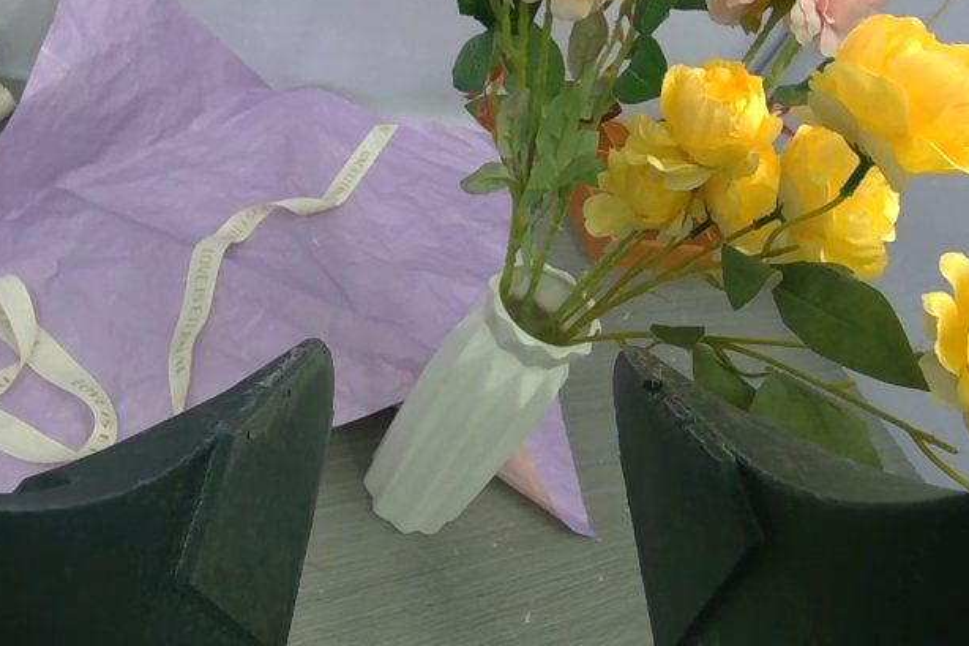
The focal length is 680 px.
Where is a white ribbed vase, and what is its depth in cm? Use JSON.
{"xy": [467, 409], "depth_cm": 41.1}
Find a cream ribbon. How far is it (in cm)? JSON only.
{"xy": [26, 365], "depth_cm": 48.1}
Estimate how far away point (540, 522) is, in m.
0.57
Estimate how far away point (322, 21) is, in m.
0.75
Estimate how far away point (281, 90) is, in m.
0.80
